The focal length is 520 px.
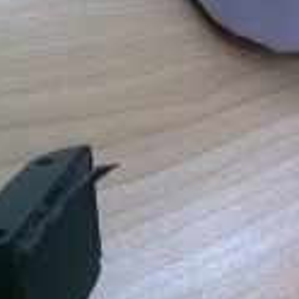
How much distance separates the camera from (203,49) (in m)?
0.20

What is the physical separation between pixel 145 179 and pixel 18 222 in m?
0.08

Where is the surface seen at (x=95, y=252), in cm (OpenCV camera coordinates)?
(-1.1, 2.1, 10.6)

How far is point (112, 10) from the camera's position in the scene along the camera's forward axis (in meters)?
0.20

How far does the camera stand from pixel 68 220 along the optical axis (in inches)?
3.56

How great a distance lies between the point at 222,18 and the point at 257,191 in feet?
0.23

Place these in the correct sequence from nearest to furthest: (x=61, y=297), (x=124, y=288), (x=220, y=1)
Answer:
(x=61, y=297) → (x=124, y=288) → (x=220, y=1)

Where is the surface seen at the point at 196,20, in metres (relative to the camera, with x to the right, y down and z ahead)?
(0.019, -0.050, 0.207)

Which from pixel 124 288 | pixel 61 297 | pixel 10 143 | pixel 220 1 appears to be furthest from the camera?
pixel 220 1

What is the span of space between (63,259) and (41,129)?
0.08 meters

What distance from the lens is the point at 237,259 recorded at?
5.67 inches

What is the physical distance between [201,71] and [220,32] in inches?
0.99

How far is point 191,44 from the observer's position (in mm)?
197

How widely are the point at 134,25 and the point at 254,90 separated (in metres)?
0.05

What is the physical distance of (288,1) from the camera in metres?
0.18

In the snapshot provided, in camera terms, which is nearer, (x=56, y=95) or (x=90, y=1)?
(x=56, y=95)

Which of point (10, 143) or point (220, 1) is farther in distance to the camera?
point (220, 1)

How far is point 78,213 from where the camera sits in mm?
95

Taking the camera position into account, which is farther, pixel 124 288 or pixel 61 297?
pixel 124 288

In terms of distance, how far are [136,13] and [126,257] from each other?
0.10 m

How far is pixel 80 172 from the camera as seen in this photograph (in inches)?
3.94

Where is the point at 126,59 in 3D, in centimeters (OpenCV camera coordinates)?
(-0.7, -3.1, 18.6)

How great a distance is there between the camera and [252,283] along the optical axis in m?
0.14
